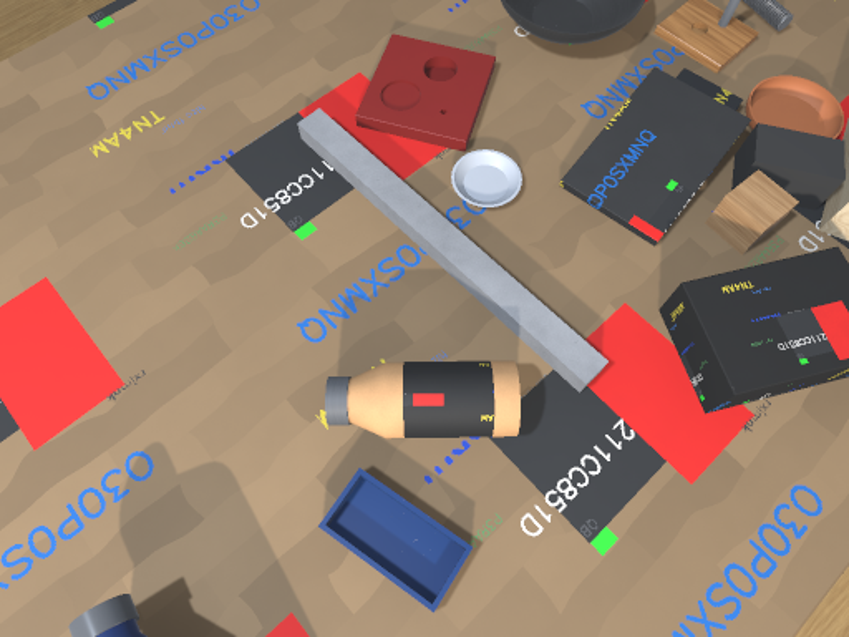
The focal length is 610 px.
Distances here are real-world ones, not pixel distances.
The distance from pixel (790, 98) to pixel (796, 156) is 10 cm.
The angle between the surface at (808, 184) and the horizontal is 90 degrees.
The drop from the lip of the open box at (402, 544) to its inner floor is 1 cm.
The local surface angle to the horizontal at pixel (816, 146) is 0 degrees.
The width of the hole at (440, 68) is 3 cm.
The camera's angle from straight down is 24 degrees.
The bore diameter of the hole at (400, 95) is 3 cm.
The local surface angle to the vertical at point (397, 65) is 90 degrees.
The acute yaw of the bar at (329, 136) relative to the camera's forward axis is 43 degrees.
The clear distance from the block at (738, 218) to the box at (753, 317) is 3 cm.
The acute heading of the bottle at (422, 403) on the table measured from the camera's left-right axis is 1 degree.
